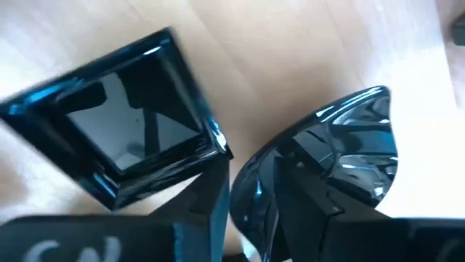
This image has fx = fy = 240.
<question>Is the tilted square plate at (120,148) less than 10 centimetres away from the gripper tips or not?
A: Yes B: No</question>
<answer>A: Yes</answer>
